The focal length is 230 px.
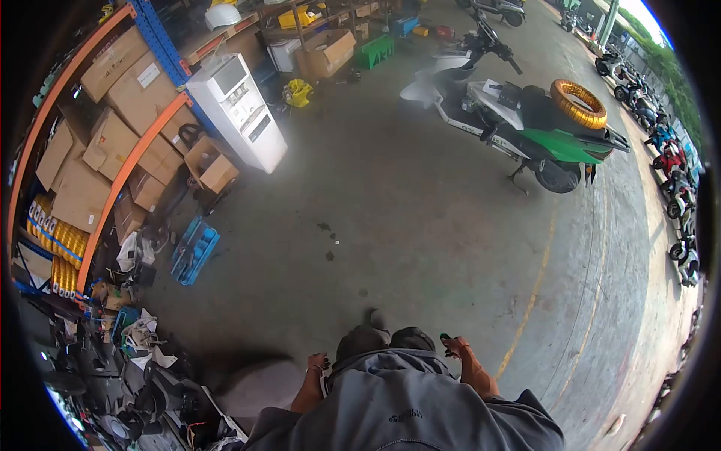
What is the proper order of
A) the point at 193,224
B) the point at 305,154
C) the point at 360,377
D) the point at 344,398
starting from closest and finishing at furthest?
the point at 344,398, the point at 360,377, the point at 193,224, the point at 305,154

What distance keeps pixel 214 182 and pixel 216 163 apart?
19.5cm

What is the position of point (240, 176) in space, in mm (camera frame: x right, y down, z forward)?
(-1099, -430, 1874)

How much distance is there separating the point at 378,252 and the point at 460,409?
1.314 meters

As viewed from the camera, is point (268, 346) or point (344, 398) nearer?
point (344, 398)

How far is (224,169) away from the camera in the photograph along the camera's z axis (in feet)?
5.500

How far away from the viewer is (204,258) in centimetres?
159.8

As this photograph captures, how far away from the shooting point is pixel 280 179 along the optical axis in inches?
72.59

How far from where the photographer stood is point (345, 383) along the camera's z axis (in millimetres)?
350

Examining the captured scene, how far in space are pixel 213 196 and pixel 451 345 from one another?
2.117m

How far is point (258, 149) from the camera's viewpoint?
1.583m

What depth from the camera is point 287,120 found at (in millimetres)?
2194

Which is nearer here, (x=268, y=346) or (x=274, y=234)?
(x=268, y=346)

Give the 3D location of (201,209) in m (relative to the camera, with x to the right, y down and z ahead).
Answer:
(-1.469, -0.129, 1.759)

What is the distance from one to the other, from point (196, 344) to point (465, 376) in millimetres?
1906

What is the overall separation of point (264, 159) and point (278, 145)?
181 millimetres

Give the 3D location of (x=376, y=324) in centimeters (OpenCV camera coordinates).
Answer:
(9.5, 64.1, 137.4)

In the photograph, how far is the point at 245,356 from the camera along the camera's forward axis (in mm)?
1289

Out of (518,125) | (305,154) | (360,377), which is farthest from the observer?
(305,154)

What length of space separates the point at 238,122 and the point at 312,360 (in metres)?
1.516

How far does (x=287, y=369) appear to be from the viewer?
1.187 meters

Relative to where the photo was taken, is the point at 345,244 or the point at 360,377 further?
the point at 345,244

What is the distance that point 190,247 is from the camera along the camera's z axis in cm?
144.0
